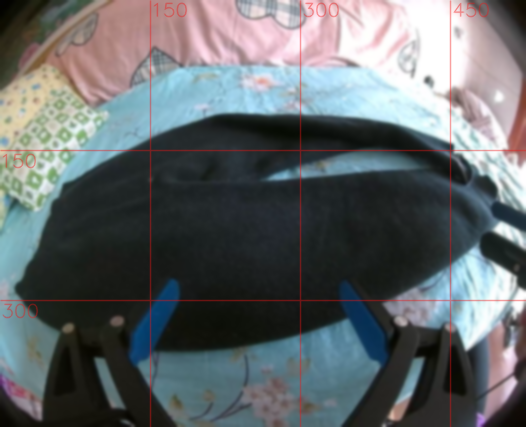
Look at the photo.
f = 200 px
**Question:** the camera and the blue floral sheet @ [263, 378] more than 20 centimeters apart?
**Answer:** No.

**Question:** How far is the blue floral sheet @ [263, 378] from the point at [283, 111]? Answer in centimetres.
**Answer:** About 37.5 centimeters.

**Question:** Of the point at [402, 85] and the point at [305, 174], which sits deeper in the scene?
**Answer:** The point at [402, 85].

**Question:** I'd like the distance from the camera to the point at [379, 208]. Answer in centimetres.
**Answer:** About 16.2 centimeters.

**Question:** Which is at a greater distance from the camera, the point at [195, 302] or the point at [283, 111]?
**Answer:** The point at [283, 111].

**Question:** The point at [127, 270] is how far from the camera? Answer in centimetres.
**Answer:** About 15.1 centimeters.

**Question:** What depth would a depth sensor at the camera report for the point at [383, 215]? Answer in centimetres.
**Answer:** About 15.7 centimeters.

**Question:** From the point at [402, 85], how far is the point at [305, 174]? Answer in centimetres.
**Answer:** About 59.3 centimeters.

